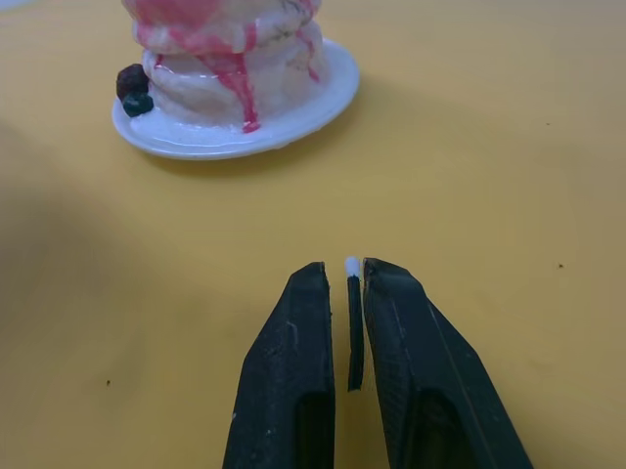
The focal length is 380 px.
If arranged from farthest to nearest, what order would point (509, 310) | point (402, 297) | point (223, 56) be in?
point (223, 56) → point (509, 310) → point (402, 297)

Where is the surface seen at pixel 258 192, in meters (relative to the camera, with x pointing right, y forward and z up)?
(-0.020, 0.145, 0.015)

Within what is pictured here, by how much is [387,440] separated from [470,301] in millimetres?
51

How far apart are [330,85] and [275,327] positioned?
13.2 centimetres

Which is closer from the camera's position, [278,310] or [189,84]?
[278,310]

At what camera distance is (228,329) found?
0.10 m

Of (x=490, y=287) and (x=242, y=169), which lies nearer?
(x=490, y=287)

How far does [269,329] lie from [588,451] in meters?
0.07

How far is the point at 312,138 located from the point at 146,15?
7.9 centimetres

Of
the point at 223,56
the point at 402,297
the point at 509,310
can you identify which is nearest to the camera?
the point at 402,297

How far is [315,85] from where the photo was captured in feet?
0.55

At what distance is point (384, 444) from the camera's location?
0.08 meters

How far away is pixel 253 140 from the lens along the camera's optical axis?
155 mm

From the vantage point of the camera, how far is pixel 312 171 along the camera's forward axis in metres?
0.15

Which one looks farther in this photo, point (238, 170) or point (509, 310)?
point (238, 170)

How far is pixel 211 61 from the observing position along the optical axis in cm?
14.5

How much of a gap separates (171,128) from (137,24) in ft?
0.14

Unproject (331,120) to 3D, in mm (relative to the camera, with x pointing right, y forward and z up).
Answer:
(8, 163, 48)

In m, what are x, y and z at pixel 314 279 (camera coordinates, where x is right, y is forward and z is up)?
(0.000, 0.086, -0.010)

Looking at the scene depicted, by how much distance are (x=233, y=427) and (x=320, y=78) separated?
0.494 feet

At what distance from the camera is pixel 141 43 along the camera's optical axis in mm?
152

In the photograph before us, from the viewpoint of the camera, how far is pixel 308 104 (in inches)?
6.56

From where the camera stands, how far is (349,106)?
0.18 meters
